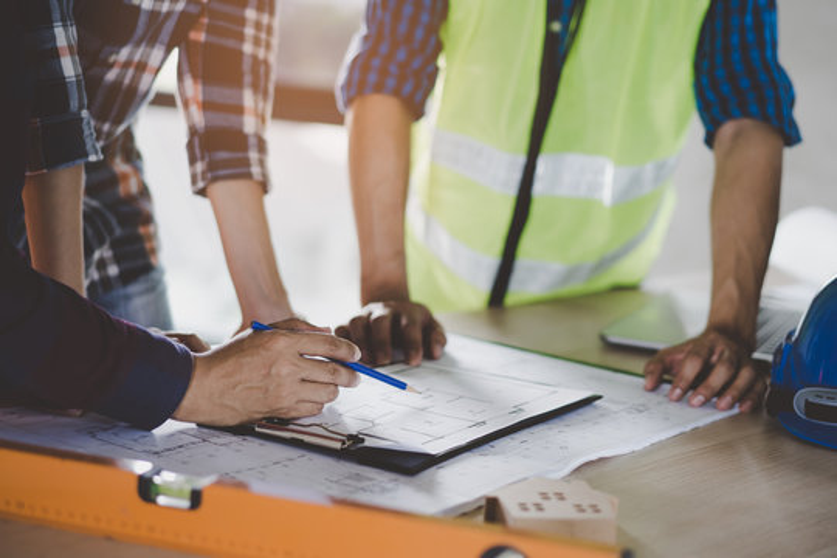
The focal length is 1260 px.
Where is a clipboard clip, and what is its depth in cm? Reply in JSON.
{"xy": [307, 433], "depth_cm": 102.7}
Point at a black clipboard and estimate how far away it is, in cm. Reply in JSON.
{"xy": [382, 456], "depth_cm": 99.6}
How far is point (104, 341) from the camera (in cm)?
99.6
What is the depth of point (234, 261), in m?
1.404
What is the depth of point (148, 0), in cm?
127.5
